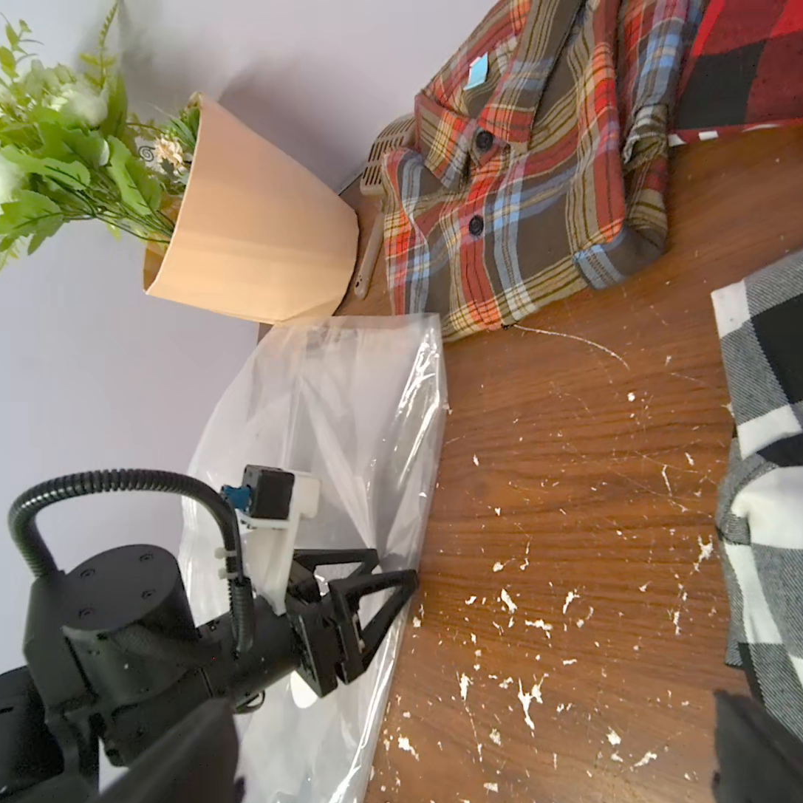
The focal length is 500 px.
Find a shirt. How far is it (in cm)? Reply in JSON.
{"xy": [527, 213], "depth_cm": 34.4}
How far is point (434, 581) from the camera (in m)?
0.386
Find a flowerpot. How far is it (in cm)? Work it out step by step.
Position in the image: (261, 253)
Endpoints: (183, 197), (355, 263)
Apparent size = sqrt((355 - 183)**2 + (263 - 197)**2) = 184 px
True size ~ 19.2 cm
Depth = focal length * true size / apparent size = 500 * 19.2 / 184 = 52.2 cm
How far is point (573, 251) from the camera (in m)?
0.306
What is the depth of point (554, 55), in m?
0.358
